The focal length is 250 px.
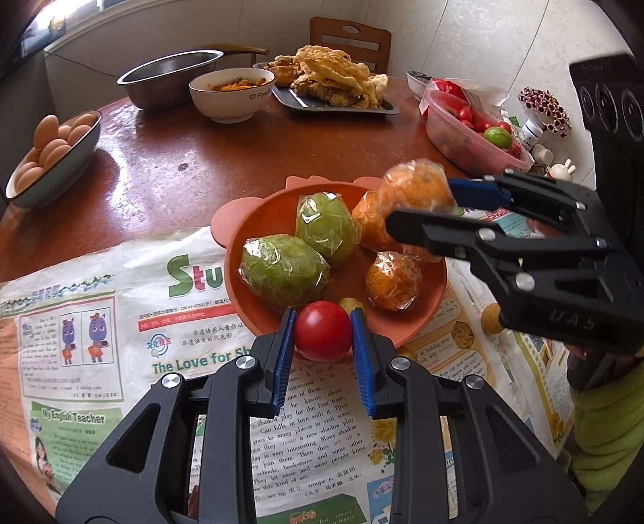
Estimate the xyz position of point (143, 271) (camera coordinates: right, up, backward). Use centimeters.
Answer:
(-12.9, -0.9, -14.5)

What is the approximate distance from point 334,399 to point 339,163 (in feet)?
0.73

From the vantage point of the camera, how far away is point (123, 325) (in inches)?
4.87

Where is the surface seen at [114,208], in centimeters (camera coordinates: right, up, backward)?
(-19.9, 4.8, -17.4)

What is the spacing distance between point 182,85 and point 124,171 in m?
0.16

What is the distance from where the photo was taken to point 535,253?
63mm

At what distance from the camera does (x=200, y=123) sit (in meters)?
0.27

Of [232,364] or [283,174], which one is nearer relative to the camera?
[232,364]

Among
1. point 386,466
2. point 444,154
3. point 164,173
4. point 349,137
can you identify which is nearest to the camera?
point 386,466

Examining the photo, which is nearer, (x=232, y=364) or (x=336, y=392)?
(x=232, y=364)

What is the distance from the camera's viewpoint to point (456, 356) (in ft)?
0.52

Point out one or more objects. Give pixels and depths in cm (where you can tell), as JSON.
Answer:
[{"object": "steel bowl", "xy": [169, 80], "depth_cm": 22.7}, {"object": "red tomato", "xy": [322, 330], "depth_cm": 10.5}, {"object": "orange bowl", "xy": [237, 258], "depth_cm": 14.4}, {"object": "newspaper", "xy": [100, 322]}, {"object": "white bowl", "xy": [232, 94], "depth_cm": 21.8}]

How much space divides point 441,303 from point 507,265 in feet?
0.39

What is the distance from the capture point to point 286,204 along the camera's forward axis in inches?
7.06

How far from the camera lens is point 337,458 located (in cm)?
11.0

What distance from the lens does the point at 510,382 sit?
14.6 centimetres

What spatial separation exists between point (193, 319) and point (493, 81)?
1029 mm

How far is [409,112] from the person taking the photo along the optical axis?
397mm
